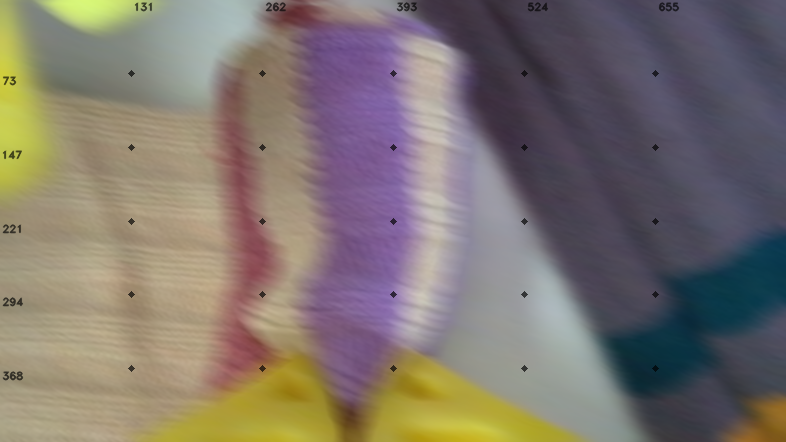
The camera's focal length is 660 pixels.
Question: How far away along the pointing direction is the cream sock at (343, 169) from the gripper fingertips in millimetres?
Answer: 7 mm

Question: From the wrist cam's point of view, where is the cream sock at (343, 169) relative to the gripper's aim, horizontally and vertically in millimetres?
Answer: Left: 2 mm, then up: 33 mm

